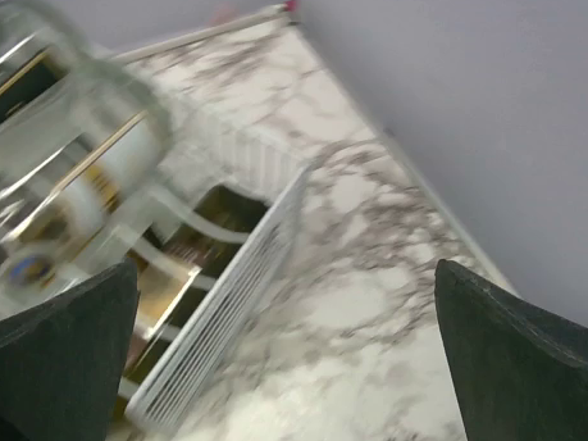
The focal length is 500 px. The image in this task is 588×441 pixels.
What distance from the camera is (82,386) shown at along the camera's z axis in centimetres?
11.4

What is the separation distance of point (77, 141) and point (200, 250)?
115 millimetres

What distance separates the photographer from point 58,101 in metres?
0.34

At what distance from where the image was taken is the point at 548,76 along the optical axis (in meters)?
0.40

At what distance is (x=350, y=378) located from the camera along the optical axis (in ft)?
1.43

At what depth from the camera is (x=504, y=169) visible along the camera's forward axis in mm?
487

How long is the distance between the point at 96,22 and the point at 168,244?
12.60 inches

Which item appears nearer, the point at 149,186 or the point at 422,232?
the point at 149,186

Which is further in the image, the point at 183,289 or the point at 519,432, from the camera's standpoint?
the point at 183,289

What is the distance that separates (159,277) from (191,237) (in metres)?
0.04

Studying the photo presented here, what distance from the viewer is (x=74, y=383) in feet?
0.36

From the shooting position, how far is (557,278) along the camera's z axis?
48.5 centimetres

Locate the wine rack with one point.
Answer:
[227, 307]

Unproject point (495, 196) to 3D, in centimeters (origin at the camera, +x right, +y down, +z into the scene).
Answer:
(20.8, -2.5, 51.3)

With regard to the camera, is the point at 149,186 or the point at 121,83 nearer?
the point at 121,83

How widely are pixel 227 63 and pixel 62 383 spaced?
0.55 m

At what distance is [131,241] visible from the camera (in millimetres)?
362

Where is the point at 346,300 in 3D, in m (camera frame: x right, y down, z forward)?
(0.049, 0.075, 0.471)
